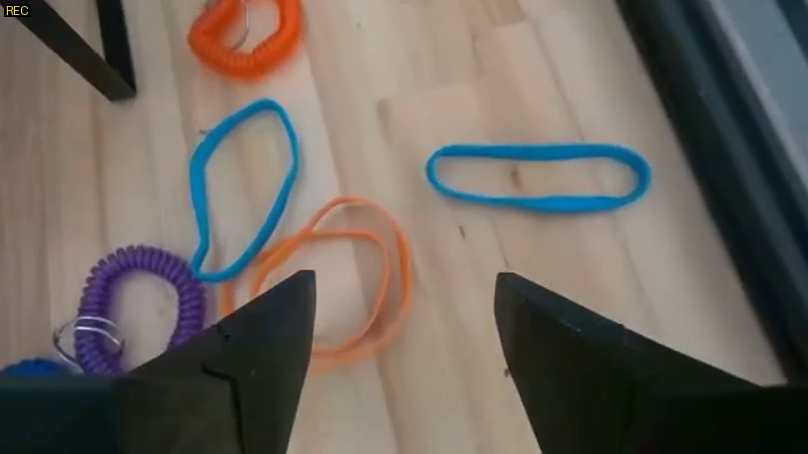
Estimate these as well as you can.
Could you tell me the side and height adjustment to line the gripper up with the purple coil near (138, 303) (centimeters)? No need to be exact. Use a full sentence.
Relative to where the gripper currently aims, the purple coil near (138, 303) lies 10 centimetres to the left and 3 centimetres down.

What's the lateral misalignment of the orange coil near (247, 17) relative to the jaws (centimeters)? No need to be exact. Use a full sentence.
The horizontal offset in the image from the tool tip to the orange coil near (247, 17) is 6 centimetres to the left.

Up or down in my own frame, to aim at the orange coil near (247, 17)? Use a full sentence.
Pointing the TCP at the orange coil near (247, 17) means moving it in the image up.

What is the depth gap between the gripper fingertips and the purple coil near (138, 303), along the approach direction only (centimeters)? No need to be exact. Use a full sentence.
Depth-wise, along the approach, the purple coil near (138, 303) lies in front of the fingers by 4 centimetres.

